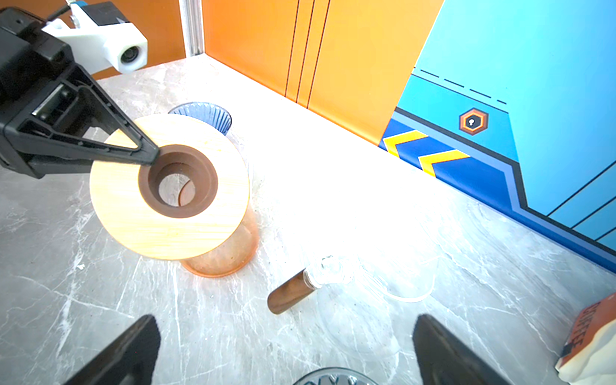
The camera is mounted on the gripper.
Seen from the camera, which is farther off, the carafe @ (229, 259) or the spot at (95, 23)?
I'd go with the carafe @ (229, 259).
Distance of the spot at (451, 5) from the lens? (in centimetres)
41.1 cm, roughly.
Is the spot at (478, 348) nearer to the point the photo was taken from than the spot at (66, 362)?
no
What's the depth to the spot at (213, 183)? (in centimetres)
Its depth is about 22.3 cm.
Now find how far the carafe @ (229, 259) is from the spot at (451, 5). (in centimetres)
I'd say 49.8 cm.
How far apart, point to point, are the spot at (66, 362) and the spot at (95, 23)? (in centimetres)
It comes to 28.3 cm.
